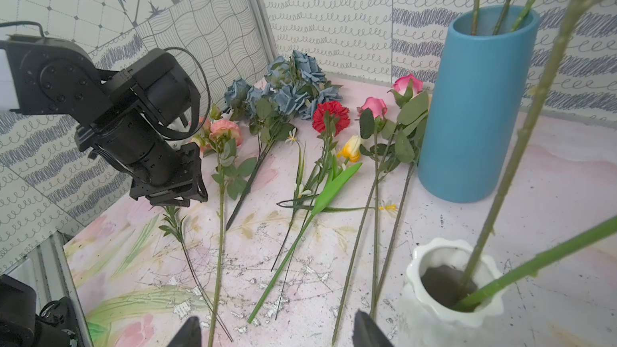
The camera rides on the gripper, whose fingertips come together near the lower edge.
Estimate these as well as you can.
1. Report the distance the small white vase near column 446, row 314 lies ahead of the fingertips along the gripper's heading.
4.0 cm
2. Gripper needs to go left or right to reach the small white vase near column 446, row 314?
Right
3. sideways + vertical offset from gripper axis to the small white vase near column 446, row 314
Right: 9.6 cm, down: 4.4 cm
